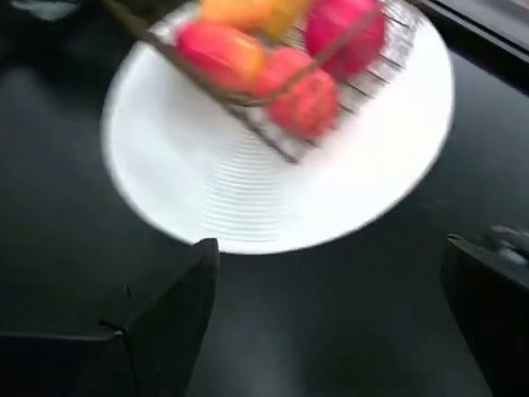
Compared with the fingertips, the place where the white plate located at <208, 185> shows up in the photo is higher.
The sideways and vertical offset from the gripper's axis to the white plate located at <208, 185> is 10.0 centimeters to the left and 5.4 centimeters down.
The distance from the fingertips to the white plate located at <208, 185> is 24.9 centimeters.
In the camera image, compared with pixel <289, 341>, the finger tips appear higher.
